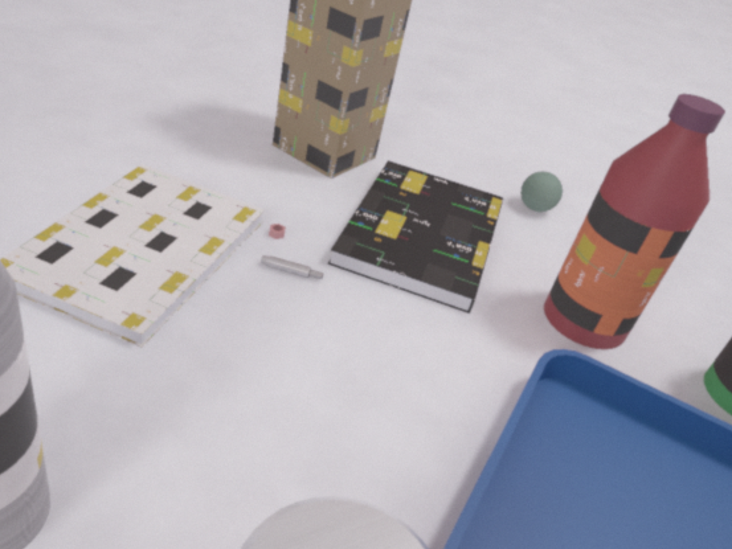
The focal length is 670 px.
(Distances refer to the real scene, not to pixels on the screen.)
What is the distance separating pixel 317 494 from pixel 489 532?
0.096 m

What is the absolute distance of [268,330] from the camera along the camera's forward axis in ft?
1.509

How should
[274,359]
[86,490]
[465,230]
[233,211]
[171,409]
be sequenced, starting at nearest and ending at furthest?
[86,490]
[171,409]
[274,359]
[233,211]
[465,230]

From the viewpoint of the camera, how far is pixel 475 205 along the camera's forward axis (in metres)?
0.623

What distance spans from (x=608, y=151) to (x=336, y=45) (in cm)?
40.6

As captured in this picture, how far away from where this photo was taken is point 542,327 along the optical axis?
20.60 inches

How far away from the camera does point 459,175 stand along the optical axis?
69.7cm

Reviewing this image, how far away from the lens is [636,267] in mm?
468

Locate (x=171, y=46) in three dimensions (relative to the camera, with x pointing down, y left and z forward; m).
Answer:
(-0.280, 0.239, 0.816)

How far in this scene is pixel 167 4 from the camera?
36.63 inches

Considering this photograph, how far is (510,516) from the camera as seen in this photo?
37.7 cm

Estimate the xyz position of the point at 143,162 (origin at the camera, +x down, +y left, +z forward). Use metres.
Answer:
(-0.102, 0.201, 0.598)

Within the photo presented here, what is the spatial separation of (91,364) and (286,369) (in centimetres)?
12.0

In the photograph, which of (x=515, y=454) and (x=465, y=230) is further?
(x=465, y=230)

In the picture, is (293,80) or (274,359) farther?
(293,80)

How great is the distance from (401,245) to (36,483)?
328mm

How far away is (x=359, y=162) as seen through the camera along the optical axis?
66.5cm
